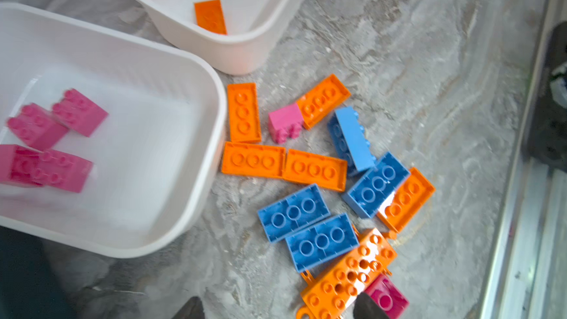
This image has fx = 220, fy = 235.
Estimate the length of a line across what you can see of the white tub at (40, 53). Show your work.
Physical size ≈ 16.3 cm
Edges: (52, 239), (111, 30)
Apparent size = √((111 − 52)² + (239 − 30)²) = 217 px
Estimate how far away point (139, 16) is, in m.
0.270
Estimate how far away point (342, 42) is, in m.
0.281
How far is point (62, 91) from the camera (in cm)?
24.1
